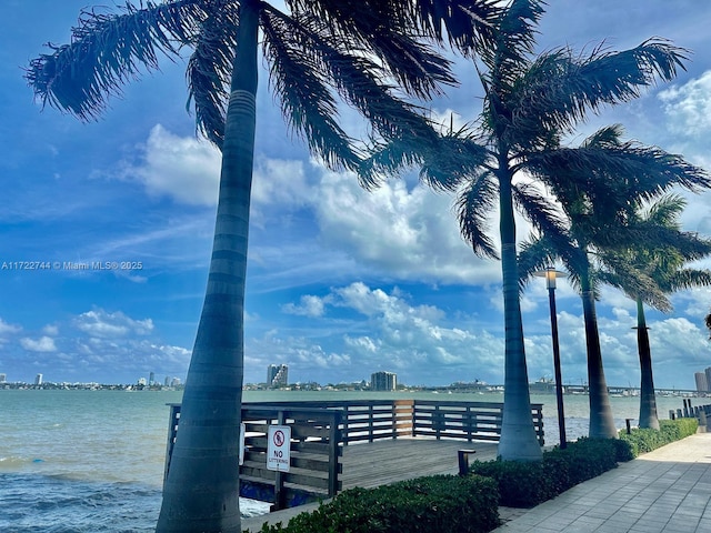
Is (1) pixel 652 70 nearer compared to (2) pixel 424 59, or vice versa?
(2) pixel 424 59

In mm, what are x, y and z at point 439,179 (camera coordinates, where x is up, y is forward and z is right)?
(1942, 10156, 1868)

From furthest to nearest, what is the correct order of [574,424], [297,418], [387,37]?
[574,424] → [297,418] → [387,37]

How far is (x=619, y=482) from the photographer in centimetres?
912

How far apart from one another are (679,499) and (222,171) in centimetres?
902

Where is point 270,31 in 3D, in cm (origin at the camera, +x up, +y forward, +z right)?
(317, 616, -115)

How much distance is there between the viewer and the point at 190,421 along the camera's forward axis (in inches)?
156

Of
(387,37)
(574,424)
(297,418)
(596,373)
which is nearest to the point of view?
(387,37)

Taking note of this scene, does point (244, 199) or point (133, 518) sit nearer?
point (244, 199)

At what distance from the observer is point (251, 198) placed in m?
4.78

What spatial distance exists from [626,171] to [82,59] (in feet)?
29.1

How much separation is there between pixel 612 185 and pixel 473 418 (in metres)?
8.70

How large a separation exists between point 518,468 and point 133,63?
8133 millimetres

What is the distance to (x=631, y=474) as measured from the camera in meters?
10.0

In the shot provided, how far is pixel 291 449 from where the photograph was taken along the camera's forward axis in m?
7.61

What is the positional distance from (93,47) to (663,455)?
16909mm

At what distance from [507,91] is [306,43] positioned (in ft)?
16.0

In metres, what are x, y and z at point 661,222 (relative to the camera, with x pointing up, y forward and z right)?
(1.65, 17.16, 11.51)

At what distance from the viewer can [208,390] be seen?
4.02 meters

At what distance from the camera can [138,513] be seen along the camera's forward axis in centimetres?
1180

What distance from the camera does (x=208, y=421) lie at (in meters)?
3.96

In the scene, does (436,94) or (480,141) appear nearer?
(436,94)

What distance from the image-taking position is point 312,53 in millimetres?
6320
